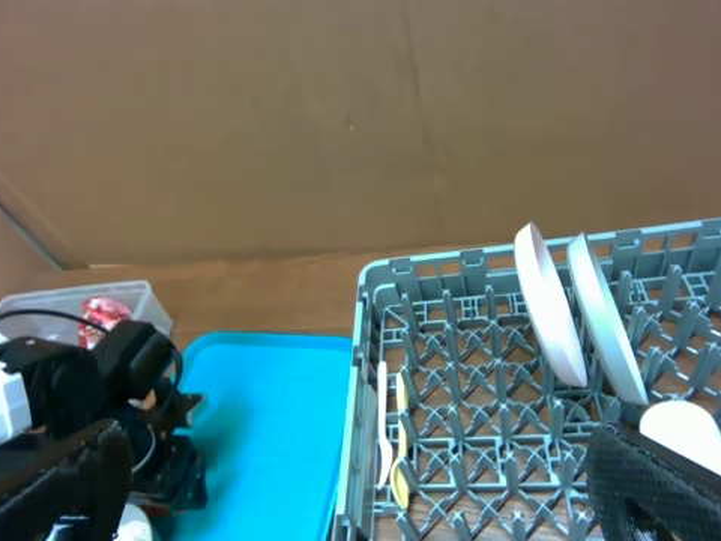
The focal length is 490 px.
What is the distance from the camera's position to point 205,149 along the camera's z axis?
744 mm

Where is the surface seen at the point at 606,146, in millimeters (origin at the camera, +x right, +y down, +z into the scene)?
(312, -158, 618)

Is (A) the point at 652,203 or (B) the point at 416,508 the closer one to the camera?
(B) the point at 416,508

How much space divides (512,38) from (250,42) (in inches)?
12.34

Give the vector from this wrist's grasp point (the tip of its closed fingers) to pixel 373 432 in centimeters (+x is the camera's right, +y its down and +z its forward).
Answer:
(1.6, 15.6, 48.0)

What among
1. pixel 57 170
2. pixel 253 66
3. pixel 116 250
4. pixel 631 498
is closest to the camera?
pixel 631 498

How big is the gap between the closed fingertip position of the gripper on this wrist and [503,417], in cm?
50.1

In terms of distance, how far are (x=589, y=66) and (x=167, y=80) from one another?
538 mm

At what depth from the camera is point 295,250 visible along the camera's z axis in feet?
2.890

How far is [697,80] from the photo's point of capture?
53.9 cm

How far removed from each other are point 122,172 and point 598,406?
2.596 feet

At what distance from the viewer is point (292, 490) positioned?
1.930 feet

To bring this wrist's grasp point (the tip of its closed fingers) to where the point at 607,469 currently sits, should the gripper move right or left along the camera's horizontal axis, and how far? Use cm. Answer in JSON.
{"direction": "right", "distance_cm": 4.6}

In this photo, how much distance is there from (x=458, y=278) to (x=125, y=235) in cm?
66.5

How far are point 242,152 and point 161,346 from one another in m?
0.346

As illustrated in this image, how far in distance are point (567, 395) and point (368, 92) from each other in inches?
17.36

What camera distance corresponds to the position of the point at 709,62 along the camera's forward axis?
1.713ft

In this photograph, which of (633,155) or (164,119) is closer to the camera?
(633,155)

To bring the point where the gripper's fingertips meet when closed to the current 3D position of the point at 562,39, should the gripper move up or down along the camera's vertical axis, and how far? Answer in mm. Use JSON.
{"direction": "up", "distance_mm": 287}

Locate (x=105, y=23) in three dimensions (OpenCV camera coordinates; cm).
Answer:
(-32.8, -31.8, 61.8)

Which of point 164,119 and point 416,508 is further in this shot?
point 164,119

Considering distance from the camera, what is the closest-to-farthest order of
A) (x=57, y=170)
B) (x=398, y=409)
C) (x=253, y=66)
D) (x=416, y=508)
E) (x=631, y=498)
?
1. (x=631, y=498)
2. (x=416, y=508)
3. (x=398, y=409)
4. (x=253, y=66)
5. (x=57, y=170)

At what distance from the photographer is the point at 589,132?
608mm

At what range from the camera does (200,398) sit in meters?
0.582

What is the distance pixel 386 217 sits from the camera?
0.780 meters

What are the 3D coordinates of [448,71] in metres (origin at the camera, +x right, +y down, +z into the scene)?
(0.105, -0.238, 0.581)

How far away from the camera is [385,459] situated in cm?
55.8
